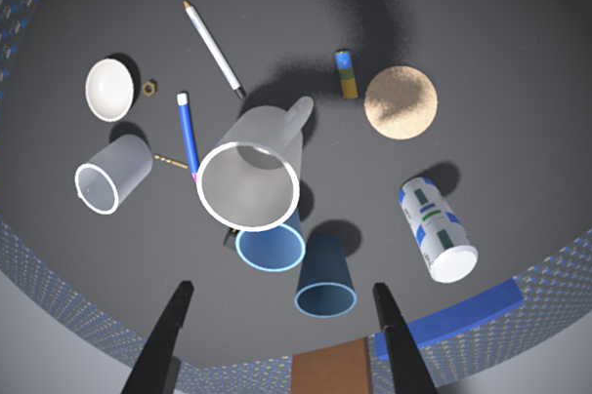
[INFO] required lateral move for the battery at [346, 74]: right
[INFO] lateral correction for the can at [437, 231]: right
[INFO] gripper tip distance to the pen at [188, 134]: 23 centimetres
[INFO] the battery at [346, 74] offset from fingertips along pointing direction: 18 centimetres
[INFO] lateral correction for the plug at [232, 238]: 8 centimetres left
